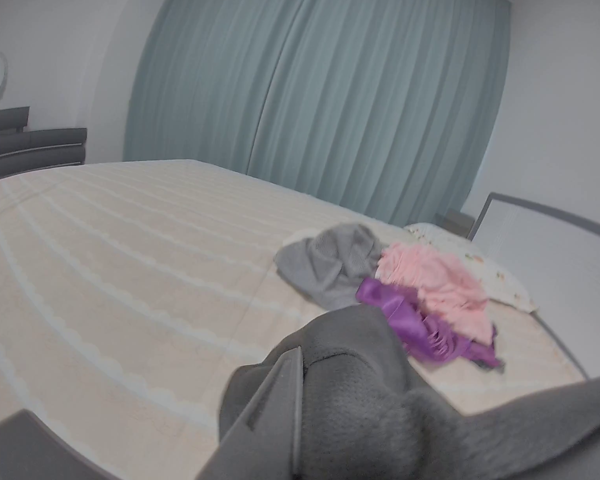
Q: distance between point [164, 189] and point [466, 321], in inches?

32.2 inches.

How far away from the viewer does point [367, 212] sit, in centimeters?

148.7 centimeters.

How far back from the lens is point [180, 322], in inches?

7.5 inches.

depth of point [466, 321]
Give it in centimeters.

26.7 centimeters.

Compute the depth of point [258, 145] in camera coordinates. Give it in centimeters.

148.9 centimeters.

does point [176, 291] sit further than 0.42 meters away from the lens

No.

